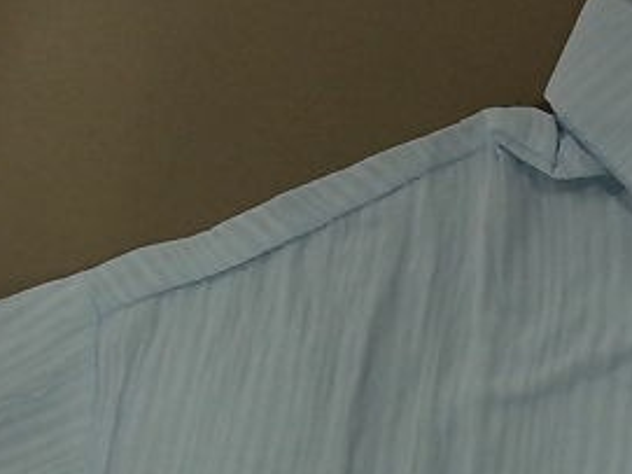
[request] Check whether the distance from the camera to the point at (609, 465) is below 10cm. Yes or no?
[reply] no
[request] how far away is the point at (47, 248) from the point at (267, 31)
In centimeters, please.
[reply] About 9.9cm, straight-line.
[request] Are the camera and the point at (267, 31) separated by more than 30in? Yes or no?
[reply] no
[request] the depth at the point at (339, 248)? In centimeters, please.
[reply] The depth is 32.4cm.
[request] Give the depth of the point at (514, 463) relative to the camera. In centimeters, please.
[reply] The depth is 29.1cm.
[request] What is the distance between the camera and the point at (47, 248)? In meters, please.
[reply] Somewhere near 0.353m.
